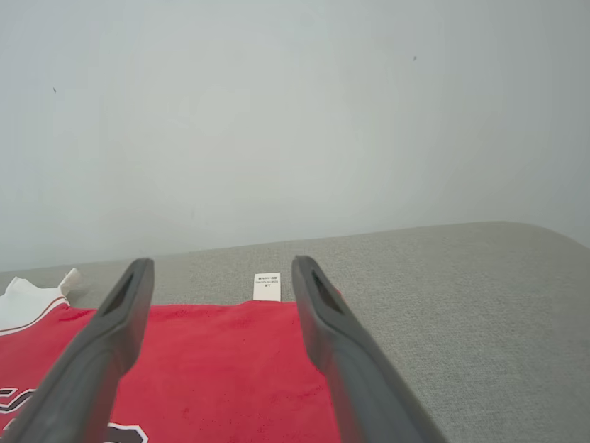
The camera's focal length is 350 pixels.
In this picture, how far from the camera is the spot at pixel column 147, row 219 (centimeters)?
61.4 cm
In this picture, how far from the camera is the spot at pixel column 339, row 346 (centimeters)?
8.1 cm
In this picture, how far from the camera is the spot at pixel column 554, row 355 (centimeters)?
26.5 cm
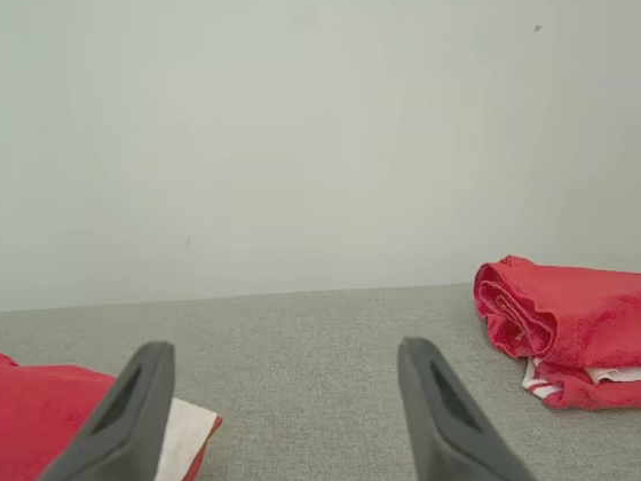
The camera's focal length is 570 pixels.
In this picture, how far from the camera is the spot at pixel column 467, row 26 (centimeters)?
59.3 cm
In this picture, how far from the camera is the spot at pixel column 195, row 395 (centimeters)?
32.2 cm
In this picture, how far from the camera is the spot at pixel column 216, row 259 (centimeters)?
65.3 cm
